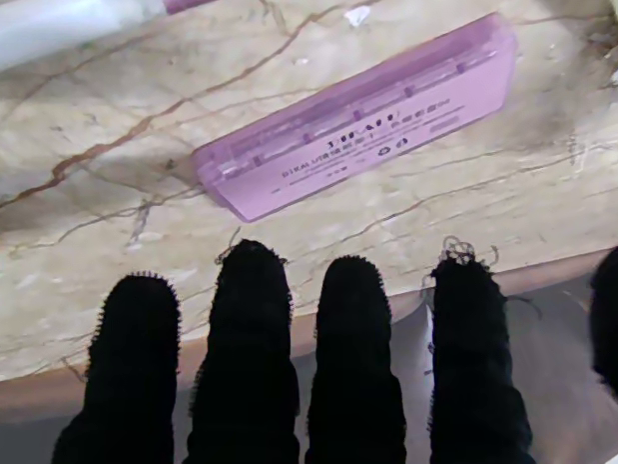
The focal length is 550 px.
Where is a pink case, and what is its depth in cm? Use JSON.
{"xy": [413, 99], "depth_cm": 19.7}
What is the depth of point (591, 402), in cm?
58.5
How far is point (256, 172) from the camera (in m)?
0.206
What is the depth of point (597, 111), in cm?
29.3
